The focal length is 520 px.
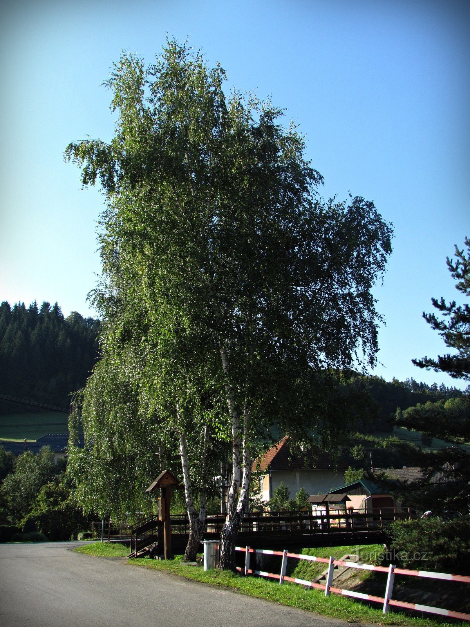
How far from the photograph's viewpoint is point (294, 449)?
1725cm

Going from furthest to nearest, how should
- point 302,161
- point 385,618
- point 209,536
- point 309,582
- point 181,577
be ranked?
point 209,536
point 302,161
point 181,577
point 309,582
point 385,618

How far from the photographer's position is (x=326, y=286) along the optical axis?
15.8 meters

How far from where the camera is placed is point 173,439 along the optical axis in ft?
68.8

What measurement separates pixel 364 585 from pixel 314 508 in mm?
16386

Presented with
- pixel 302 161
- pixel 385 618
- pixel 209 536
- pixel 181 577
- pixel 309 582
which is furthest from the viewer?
pixel 209 536

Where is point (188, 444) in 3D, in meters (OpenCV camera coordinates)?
(-1.79, 4.99, 19.75)

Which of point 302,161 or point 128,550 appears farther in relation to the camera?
point 128,550

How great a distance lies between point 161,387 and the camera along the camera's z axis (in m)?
15.4

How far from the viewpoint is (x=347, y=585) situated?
20.3 m

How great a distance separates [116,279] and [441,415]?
12.6 metres

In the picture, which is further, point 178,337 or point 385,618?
point 178,337

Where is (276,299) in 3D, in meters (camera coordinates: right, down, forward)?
(1.19, -0.41, 14.74)

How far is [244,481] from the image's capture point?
598 inches

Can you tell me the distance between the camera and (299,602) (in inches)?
402

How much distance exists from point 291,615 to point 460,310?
11083 millimetres

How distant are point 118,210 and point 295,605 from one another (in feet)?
38.3

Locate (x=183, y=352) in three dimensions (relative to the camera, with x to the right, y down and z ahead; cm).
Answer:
(-145, 110, 1470)

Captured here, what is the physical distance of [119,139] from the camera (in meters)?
16.9

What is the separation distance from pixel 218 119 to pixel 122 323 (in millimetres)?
7183

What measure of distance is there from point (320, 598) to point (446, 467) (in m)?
6.82

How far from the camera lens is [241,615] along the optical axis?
919 centimetres

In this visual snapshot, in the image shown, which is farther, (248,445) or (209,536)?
(209,536)
